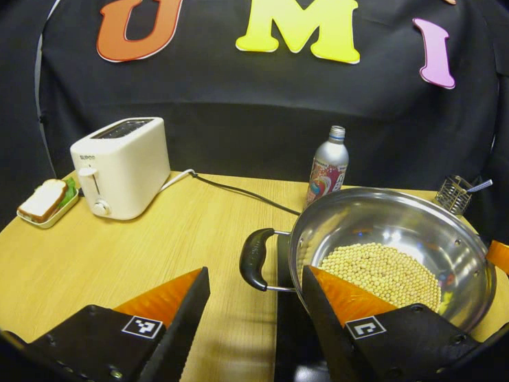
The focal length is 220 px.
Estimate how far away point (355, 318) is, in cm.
7.7
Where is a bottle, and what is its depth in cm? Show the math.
Position in the image: (328, 165)
Endpoints: (312, 163), (346, 173)
Apparent span = √((346 - 312)² + (173 - 163)²) = 35 px
Real span ≈ 6.1 cm
Distance from the camera = focal length · real span / apparent span = 220 · 6.1 / 35 = 38.3 cm
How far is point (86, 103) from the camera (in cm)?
47.7
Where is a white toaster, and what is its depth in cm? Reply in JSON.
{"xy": [120, 165], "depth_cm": 28.0}
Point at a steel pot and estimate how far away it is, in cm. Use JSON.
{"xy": [407, 230], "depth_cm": 25.5}
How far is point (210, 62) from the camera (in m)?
0.467
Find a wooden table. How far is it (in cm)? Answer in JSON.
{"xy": [98, 265], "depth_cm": 22.9}
